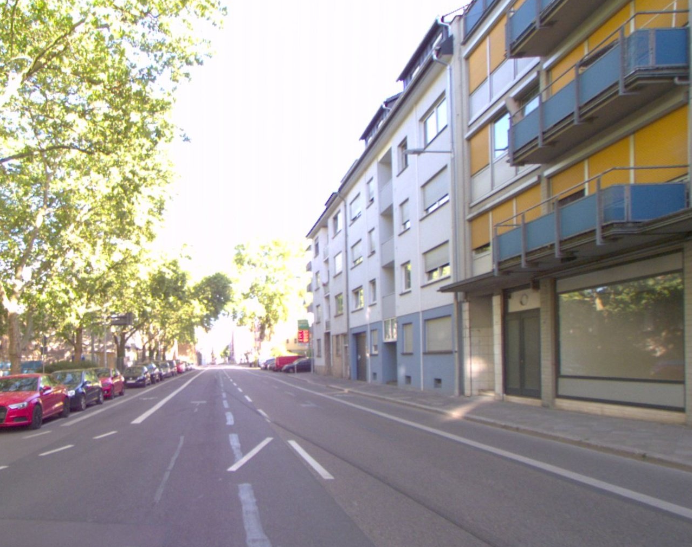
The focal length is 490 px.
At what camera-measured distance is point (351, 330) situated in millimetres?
33279

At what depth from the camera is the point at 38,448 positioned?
8.38 m

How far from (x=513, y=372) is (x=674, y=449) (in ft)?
22.2

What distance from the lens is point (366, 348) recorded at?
31.0 meters

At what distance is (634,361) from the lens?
1495 cm

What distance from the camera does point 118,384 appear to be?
817 inches

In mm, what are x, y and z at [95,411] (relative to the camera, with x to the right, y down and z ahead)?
(-8716, 4709, 15220)

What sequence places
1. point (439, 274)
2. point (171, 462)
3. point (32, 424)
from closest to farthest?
point (171, 462) < point (32, 424) < point (439, 274)

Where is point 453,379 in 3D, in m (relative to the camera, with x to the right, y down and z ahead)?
(3.66, 4.01, 19.50)

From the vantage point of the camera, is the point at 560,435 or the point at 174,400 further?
the point at 174,400

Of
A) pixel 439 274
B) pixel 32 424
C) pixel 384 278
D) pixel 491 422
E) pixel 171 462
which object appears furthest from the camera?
pixel 384 278

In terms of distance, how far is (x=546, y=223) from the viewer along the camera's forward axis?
41.9 feet

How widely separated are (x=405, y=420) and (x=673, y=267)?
620cm

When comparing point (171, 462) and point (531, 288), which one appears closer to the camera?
point (171, 462)

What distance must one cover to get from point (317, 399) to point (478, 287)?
724cm

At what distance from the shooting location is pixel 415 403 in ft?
58.0

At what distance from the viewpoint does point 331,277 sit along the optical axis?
38.8 meters

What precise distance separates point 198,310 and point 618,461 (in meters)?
54.2

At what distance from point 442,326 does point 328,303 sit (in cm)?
2103

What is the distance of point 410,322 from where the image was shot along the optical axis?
2370 cm

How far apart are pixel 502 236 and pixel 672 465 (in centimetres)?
978

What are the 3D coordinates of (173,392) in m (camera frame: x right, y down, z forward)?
(-8.88, 6.04, 23.70)

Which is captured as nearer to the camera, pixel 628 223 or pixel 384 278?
pixel 628 223
